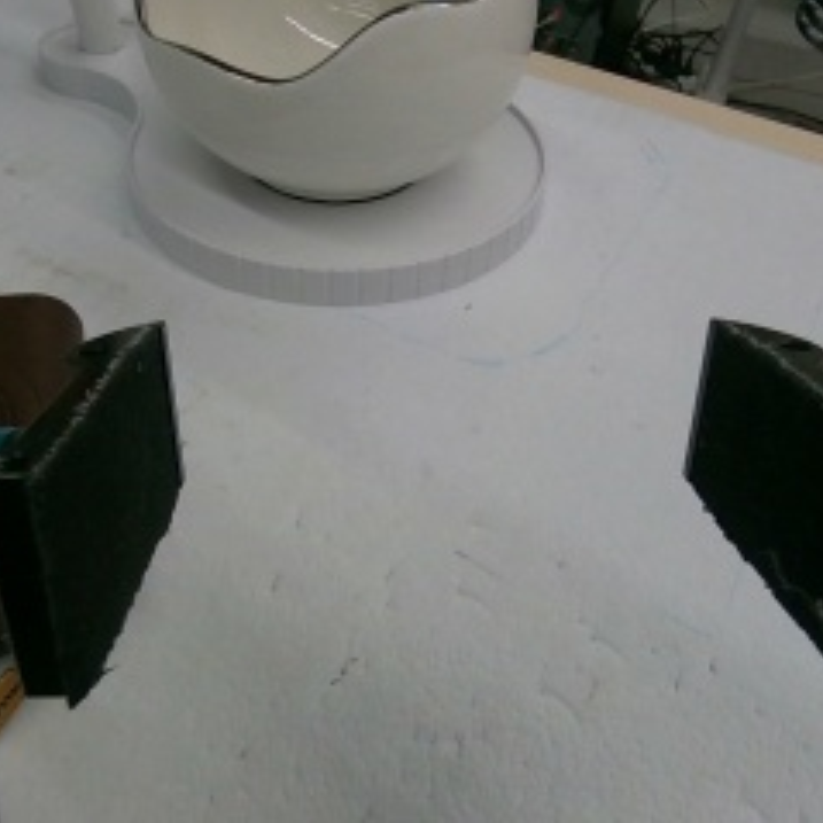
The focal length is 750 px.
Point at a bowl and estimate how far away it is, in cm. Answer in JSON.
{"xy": [335, 91], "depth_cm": 21.3}
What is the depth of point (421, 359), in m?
0.238
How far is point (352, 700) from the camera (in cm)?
16.6
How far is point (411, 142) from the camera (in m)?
0.234
